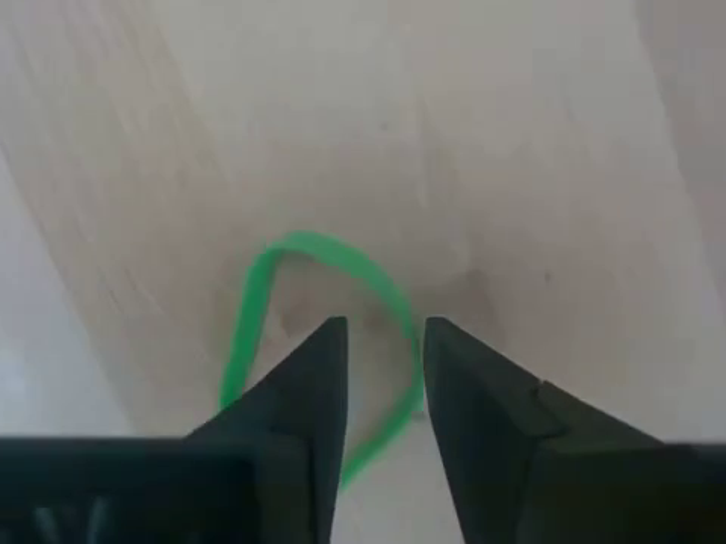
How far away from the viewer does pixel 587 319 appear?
0.114 m

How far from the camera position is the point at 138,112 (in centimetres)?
10.8

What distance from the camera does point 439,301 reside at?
114mm

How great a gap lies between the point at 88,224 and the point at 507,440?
4.00 inches

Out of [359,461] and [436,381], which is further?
[359,461]

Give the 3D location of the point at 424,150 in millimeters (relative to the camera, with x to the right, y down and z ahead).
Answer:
(13, -27, 108)

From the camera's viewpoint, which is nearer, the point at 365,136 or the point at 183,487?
the point at 183,487

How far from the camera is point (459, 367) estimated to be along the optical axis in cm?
8.3

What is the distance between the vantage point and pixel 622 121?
0.107m

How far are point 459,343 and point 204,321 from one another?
61 mm

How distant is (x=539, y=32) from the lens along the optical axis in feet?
0.341

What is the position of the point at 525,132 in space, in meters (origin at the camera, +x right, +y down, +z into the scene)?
(0.035, -0.030, 0.107)

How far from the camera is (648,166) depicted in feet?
0.354

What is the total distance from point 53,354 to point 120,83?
2.66 inches

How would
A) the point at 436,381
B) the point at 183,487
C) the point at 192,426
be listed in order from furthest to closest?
the point at 192,426
the point at 436,381
the point at 183,487

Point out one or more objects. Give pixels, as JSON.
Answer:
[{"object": "green band", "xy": [253, 313]}]

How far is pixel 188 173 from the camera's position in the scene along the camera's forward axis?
0.110 m
